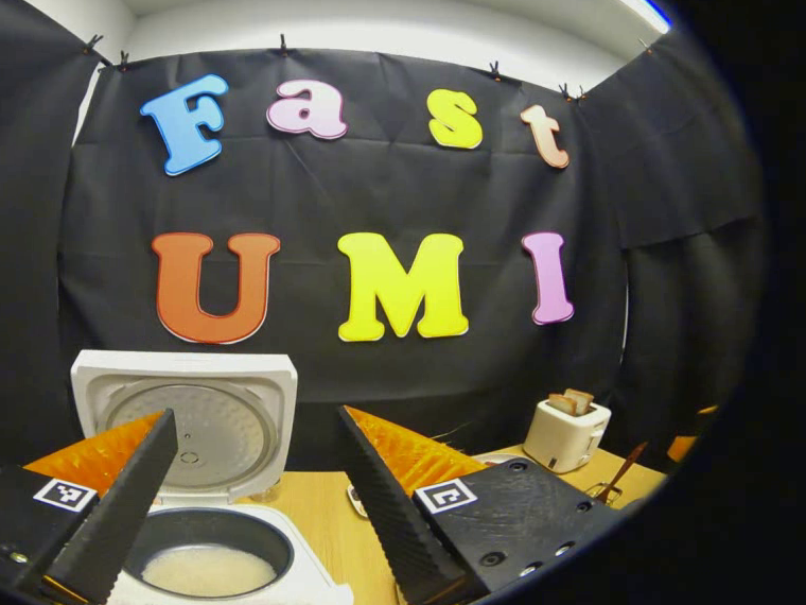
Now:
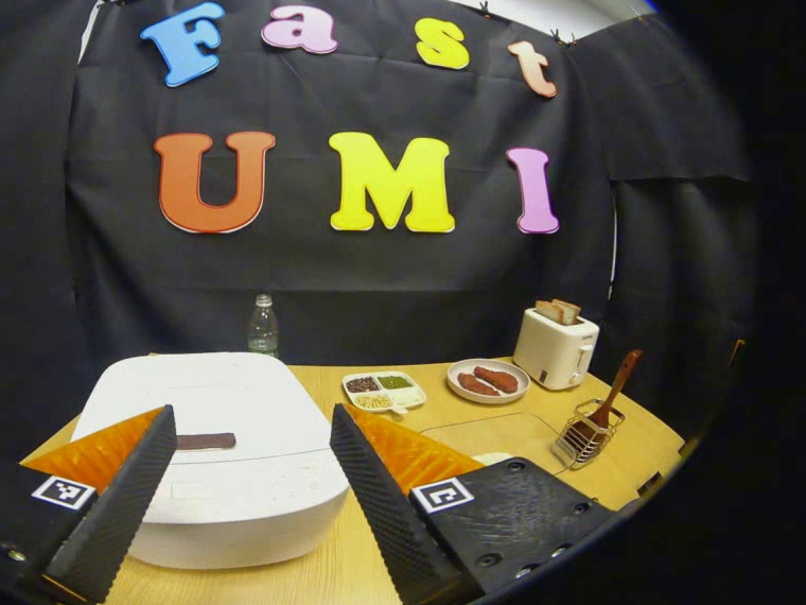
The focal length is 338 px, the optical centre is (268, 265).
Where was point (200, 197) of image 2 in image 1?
[200, 306]
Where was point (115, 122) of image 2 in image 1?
[110, 212]
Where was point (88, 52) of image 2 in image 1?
[86, 126]
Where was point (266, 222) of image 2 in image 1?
[270, 333]
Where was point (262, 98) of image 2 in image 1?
[267, 192]
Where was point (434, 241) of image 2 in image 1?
[446, 344]
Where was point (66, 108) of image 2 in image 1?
[60, 192]
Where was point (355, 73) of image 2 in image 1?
[365, 162]
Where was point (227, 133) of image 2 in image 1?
[229, 234]
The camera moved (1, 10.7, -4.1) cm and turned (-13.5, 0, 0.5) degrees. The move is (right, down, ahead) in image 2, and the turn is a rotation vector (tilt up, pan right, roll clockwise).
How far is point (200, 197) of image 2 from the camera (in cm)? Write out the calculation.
In image 1: (200, 306)
Lens distortion: too large to triangulate
Estimated depth ≈ 79.5 cm
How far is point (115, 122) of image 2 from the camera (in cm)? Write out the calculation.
In image 1: (110, 212)
Lens distortion: too large to triangulate
Estimated depth ≈ 76.9 cm
